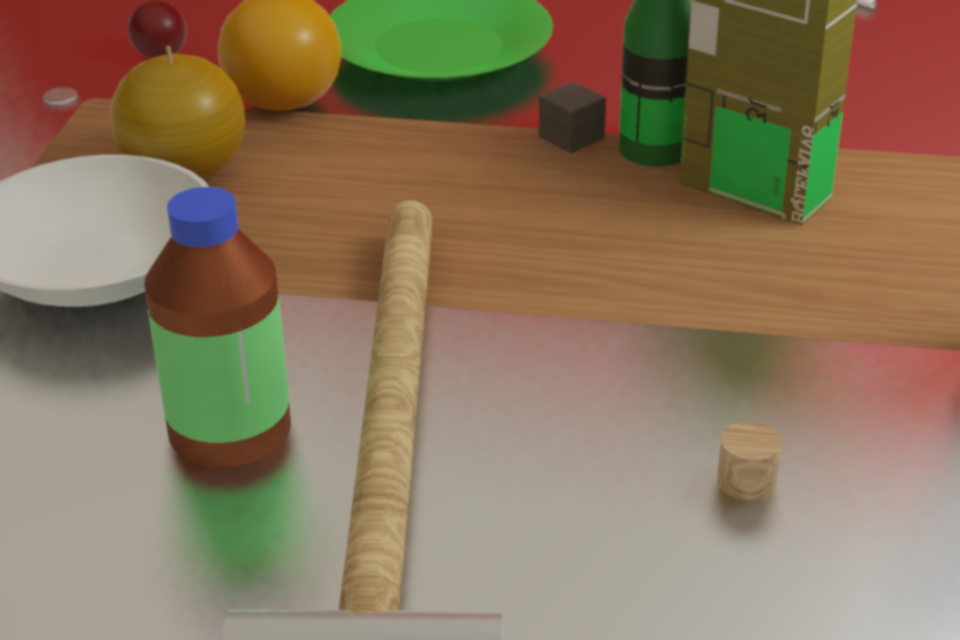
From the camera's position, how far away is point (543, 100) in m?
1.005

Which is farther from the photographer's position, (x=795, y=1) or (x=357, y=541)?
(x=795, y=1)

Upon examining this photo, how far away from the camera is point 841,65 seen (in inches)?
35.34

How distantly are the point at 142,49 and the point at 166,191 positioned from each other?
20.7 centimetres

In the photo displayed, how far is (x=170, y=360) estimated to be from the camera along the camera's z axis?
73.6 centimetres

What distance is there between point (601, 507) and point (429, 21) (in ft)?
1.712

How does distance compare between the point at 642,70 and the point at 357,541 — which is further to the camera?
the point at 642,70

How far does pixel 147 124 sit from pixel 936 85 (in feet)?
1.688

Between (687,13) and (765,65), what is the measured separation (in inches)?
2.80

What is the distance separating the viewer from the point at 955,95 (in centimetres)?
106.4

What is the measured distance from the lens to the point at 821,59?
87.3 cm

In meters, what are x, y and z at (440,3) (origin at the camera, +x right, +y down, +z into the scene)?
(-0.028, -0.227, 1.168)

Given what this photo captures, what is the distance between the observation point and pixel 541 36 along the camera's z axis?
110.5 centimetres

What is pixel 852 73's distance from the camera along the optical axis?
109.1cm

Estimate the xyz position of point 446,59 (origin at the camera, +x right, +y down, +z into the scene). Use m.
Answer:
(-0.023, -0.177, 1.107)

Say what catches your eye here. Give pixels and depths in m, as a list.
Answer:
- cube [572,117]: 0.991 m
- ball [156,29]: 1.094 m

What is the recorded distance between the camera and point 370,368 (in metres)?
0.795

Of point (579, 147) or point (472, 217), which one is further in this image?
point (579, 147)
